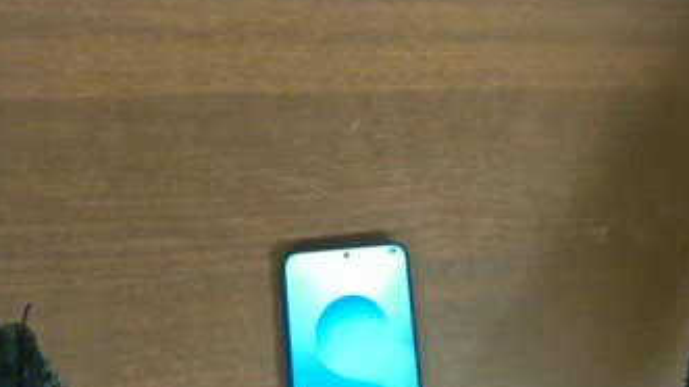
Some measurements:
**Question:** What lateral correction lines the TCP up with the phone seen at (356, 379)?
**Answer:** Left by 1.2 cm

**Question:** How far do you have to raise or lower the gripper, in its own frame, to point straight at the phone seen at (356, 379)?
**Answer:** Down by 22.3 cm

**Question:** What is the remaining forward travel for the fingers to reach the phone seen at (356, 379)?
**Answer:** Approximately 20.9 cm

